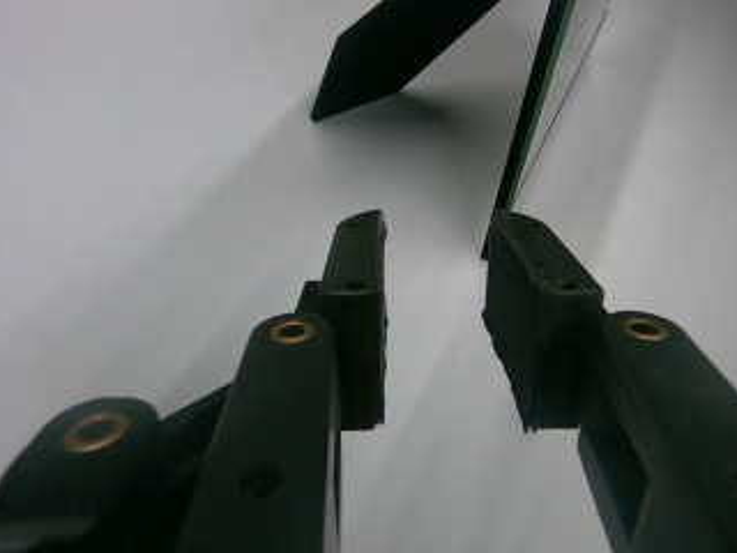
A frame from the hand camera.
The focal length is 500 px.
Prompt: Out of the spot at pixel (348,176) and the spot at pixel (378,367), which is closer in?
Response: When the spot at pixel (348,176) and the spot at pixel (378,367) are compared by distance to the camera, the closer is the spot at pixel (378,367).

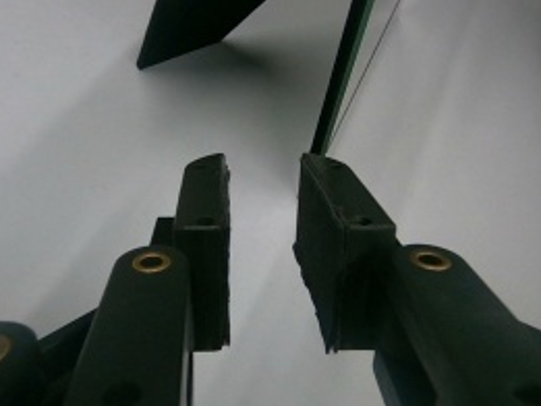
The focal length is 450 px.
Prompt: Out of the spot at pixel (320,3) and the spot at pixel (220,75), which is closer in?
Response: When the spot at pixel (320,3) and the spot at pixel (220,75) are compared by distance to the camera, the closer is the spot at pixel (220,75).

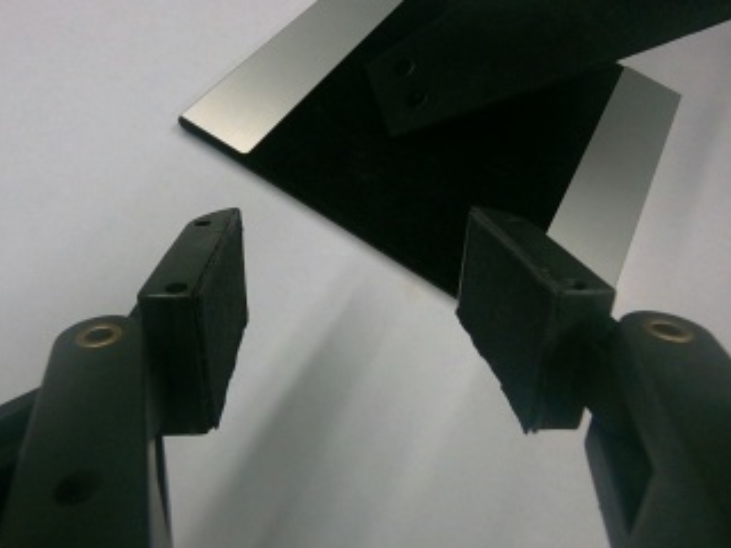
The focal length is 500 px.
Prompt: Out of the spot at pixel (1,341) and the spot at pixel (261,154), which is closer in?
Response: When the spot at pixel (1,341) and the spot at pixel (261,154) are compared by distance to the camera, the closer is the spot at pixel (1,341).

